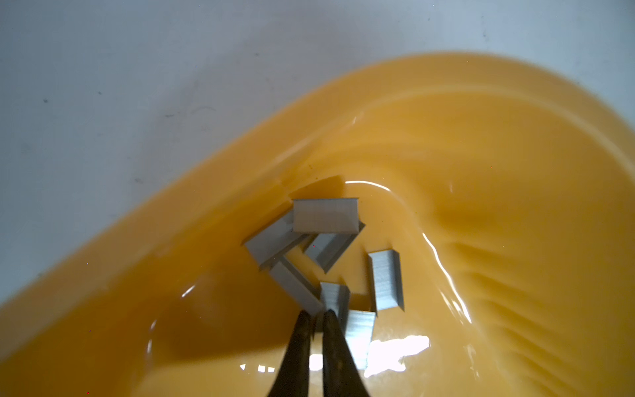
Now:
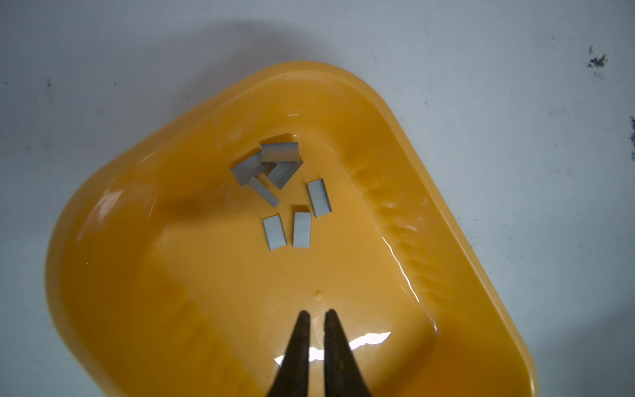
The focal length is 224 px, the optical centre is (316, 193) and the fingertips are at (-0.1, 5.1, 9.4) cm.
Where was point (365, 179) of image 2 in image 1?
[472, 253]
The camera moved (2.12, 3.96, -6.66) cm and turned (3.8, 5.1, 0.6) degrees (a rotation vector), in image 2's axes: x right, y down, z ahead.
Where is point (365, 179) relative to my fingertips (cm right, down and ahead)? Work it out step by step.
Same point in image 1: (472, 253)
Lens distortion: small
With the camera's turn undone = (472, 253) rotated by (-3.8, -5.1, -0.6) degrees = (447, 264)
Shift in y = 264 - 179 = 85 px
Pixels from centre = 264 - 193 = 71 px
Depth = (focal length * move down - pixels from centre * move ahead) / shift = (224 * 3.96 - 71 * (-6.66)) / 85 = (887.04 - (-472.86)) / 85 = 1359.9 / 85 = 16.0 cm
Right of the camera = (x - centre x) * depth / focal length = (365 - 316) * 16.0 / 224 = 3.5 cm
Down from the camera = (y - centre y) * depth / focal length = (179 - 193) * 16.0 / 224 = -1.0 cm
From the fingertips = (right, down, depth) - fingertips = (3.5, -1.0, 16.0) - (-0.1, 5.1, 9.4) = (3.6, -6.1, 6.6) cm
Between the fingers? no
